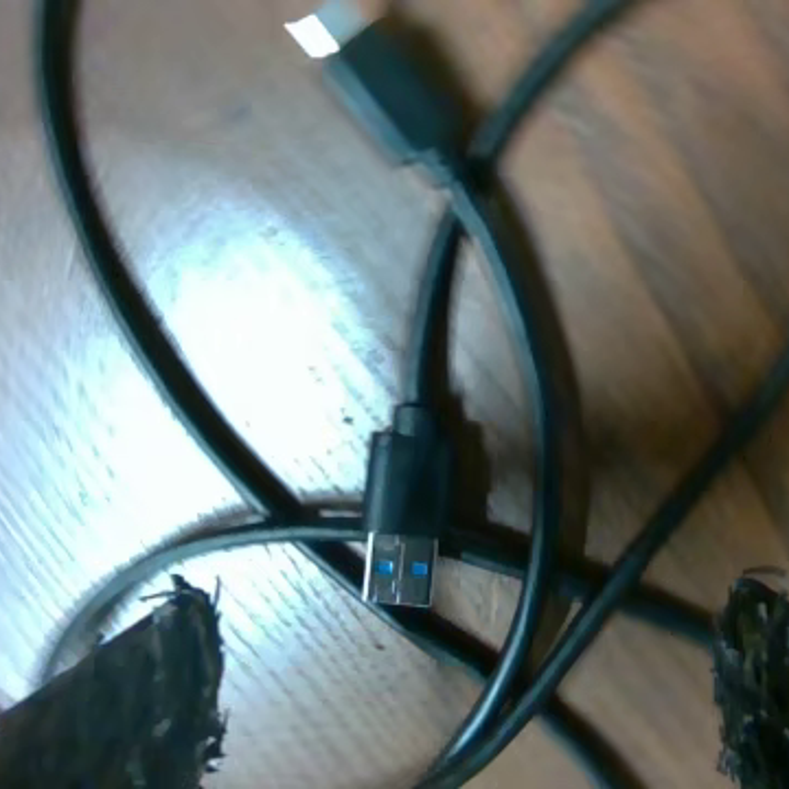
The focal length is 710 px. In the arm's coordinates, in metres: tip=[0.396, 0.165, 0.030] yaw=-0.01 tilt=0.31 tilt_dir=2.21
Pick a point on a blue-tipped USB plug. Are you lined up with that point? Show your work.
Blue-tipped USB plug: at (404, 533)
Going straight down, the gripper lands at: (495, 546)
Gap right in the image: about -0.015 m
Gap up in the image: about 0.004 m
Image right, in the arm's axes = (cos(yaw), sin(yaw)) = (cos(-0.01), sin(-0.01)) = (1.000, -0.010)
Image up, in the arm's axes = (-sin(yaw), cos(yaw)) = (0.010, 1.000)
Move = gap right * image right + gap up * image up = -0.015 * (1.000, -0.010) + 0.004 * (0.010, 1.000) = (-0.015, 0.004) m
Target = tip + move = (0.396, 0.165) + (-0.015, 0.004) = (0.381, 0.169) m
Distance to move = sqrt((-0.015)^2 + 0.004^2) = 0.016 m
Lined up (within 0.02 m)? 0.016 < 0.02, so yes
